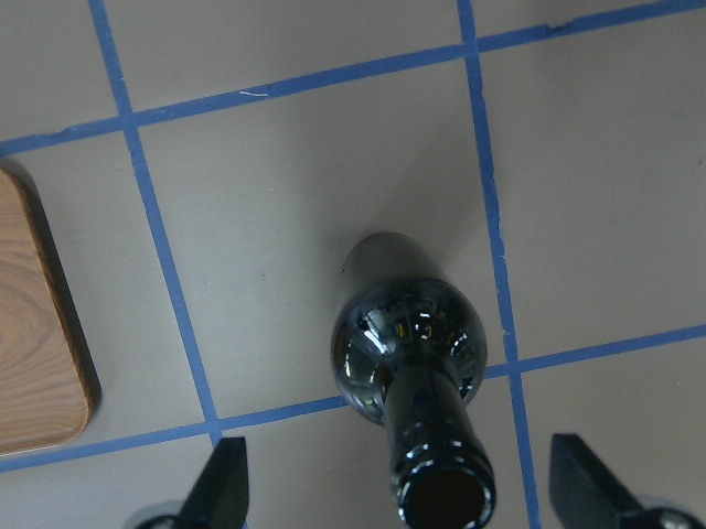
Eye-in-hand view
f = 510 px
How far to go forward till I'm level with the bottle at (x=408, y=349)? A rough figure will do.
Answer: approx. 2 in
